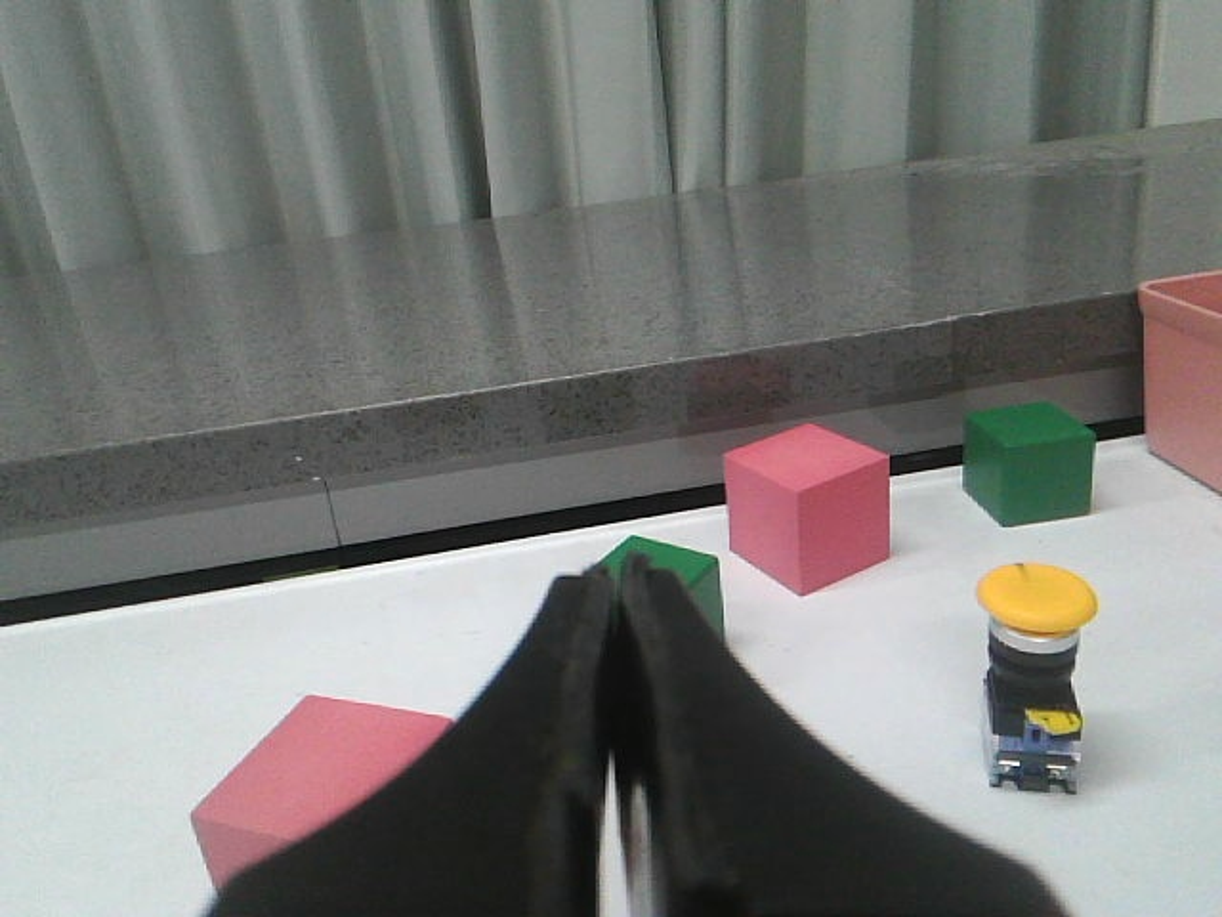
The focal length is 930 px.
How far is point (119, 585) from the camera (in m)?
0.549
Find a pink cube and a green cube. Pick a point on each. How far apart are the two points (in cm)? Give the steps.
Pink cube: at (808, 491), depth ≈ 45.1 cm
Green cube: at (1028, 457), depth ≈ 49.3 cm
Difference in the image plane ≈ 12.4 cm
Depth difference = 49.3 - 45.1 = 4.2 cm
Distance = sqrt(difference in the image plane^2 + depth difference^2) = sqrt(12.4^2 + 4.2^2) = 13.1 cm
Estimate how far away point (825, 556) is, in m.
0.469
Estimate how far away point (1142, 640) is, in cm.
41.1
